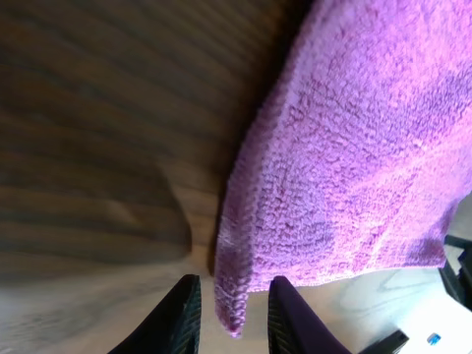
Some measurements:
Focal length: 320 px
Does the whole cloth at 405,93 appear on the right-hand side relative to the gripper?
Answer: yes
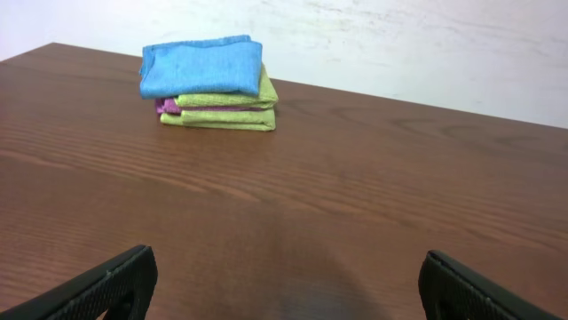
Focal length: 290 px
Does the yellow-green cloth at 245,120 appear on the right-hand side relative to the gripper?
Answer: no
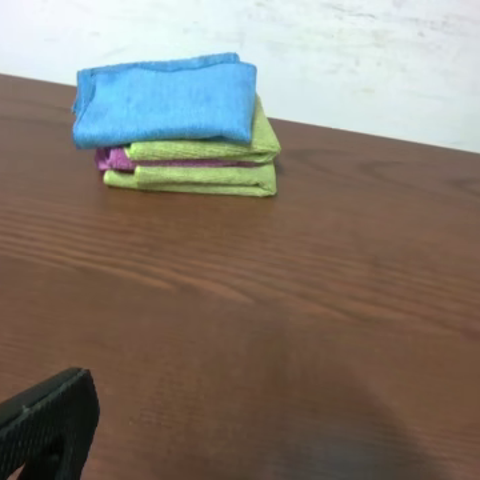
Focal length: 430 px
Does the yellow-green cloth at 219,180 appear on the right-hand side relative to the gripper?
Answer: no
